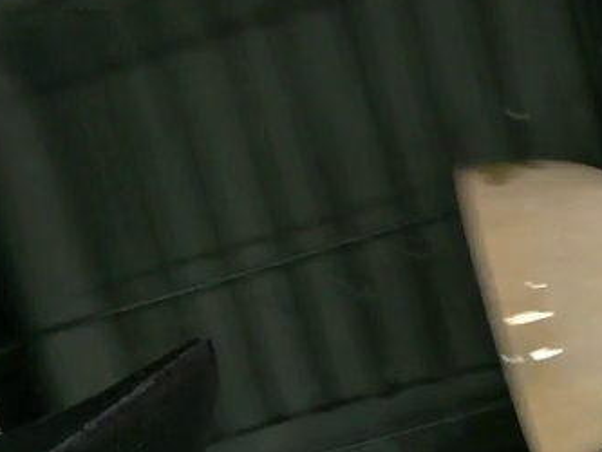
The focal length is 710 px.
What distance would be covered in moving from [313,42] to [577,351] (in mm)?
196

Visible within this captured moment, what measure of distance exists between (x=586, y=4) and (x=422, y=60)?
7.8 centimetres

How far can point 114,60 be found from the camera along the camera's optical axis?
0.36 m

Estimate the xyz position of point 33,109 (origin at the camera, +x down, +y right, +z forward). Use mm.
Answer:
(-56, -128, 373)

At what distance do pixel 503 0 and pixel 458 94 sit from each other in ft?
0.15

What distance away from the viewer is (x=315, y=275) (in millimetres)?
348

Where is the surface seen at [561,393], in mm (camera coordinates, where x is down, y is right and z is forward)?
(52, 80, 208)

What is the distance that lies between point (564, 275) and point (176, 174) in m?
0.21

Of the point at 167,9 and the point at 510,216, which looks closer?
the point at 510,216

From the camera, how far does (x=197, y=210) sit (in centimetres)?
36.1

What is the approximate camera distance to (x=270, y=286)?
356 mm

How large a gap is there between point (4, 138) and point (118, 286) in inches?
3.45

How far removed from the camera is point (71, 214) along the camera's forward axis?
37.5cm

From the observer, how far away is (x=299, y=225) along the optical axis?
0.35m

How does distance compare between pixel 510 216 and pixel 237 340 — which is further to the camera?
pixel 237 340

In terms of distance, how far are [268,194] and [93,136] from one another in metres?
0.09

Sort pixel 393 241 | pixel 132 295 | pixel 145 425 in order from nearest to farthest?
pixel 145 425, pixel 393 241, pixel 132 295

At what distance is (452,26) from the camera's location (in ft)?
1.05

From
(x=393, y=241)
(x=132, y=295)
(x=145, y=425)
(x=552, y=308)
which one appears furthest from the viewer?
(x=132, y=295)

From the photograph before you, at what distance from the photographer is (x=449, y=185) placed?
0.33 m

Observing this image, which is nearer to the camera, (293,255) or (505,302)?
(505,302)

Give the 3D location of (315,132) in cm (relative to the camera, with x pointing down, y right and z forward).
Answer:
(-4.4, 0.8, 34.1)

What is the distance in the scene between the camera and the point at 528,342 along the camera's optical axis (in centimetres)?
20.7
